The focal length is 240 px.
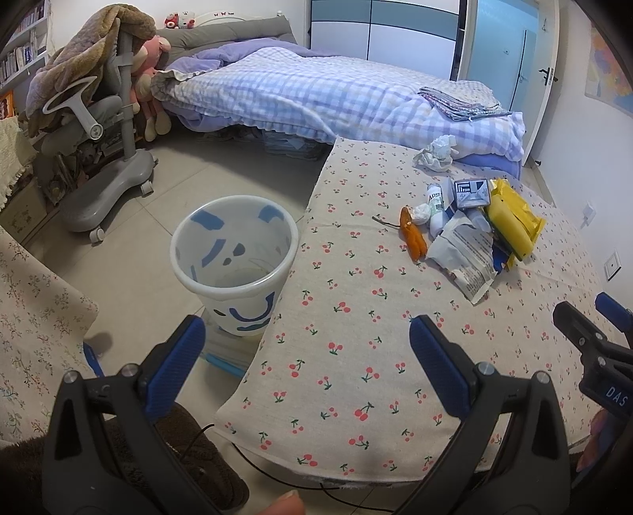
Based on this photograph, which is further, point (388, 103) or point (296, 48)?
point (296, 48)

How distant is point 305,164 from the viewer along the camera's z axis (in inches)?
40.94

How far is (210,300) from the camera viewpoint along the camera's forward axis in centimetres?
30.4

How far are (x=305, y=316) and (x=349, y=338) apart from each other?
0.051 metres

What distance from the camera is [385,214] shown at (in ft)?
1.115

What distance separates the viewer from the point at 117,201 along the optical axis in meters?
0.877

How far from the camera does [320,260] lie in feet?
0.968

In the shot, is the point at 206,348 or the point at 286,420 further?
the point at 206,348

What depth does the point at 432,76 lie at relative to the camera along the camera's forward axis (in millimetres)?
1212

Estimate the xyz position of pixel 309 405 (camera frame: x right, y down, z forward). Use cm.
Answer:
(0.3, 13.5, 18.0)

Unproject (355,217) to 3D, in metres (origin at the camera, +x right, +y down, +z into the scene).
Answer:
(0.069, -0.045, 0.342)

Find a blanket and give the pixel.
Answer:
(74, 54)

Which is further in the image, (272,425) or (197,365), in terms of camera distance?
(197,365)

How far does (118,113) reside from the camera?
29.29 inches

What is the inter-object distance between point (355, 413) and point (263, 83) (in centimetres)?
92.4

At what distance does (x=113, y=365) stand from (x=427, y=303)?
0.715 m

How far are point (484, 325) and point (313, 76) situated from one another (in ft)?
2.594

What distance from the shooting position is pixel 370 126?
564 millimetres
